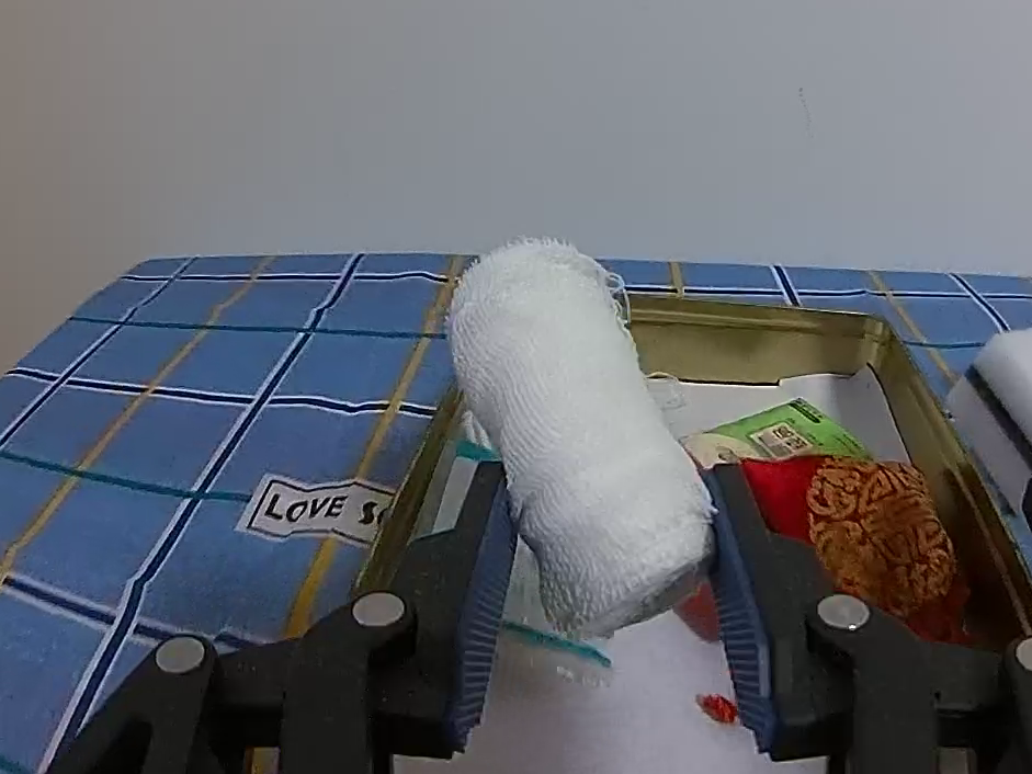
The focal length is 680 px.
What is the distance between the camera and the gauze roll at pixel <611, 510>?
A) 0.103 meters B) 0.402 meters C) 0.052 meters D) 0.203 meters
A
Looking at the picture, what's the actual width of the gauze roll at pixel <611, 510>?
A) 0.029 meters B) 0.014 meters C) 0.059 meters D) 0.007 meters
A
